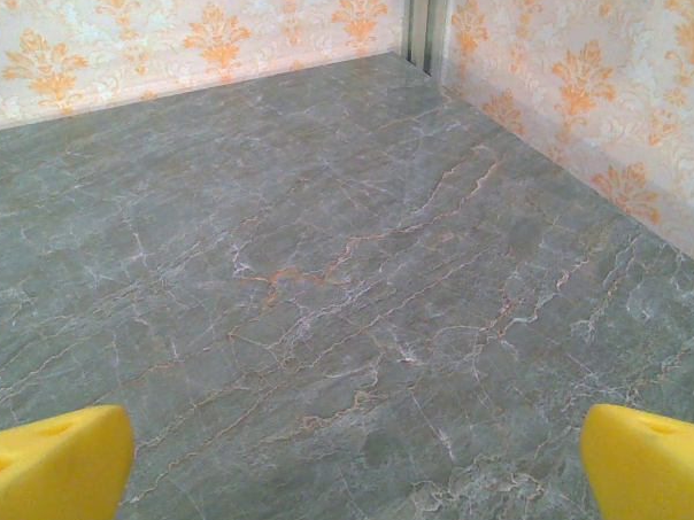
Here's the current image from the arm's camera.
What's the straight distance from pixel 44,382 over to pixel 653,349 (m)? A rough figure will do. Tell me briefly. The distance from pixel 44,382 to pixel 653,349 is 0.27m.
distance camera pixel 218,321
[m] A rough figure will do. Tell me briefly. Pixel 218,321 lies at roughly 0.22m from the camera.
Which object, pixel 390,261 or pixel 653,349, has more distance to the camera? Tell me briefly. Of the pair pixel 390,261 and pixel 653,349, the one farther out is pixel 390,261.
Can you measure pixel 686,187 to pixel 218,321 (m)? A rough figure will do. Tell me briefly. Straight-line distance, pixel 686,187 to pixel 218,321: 0.30m.
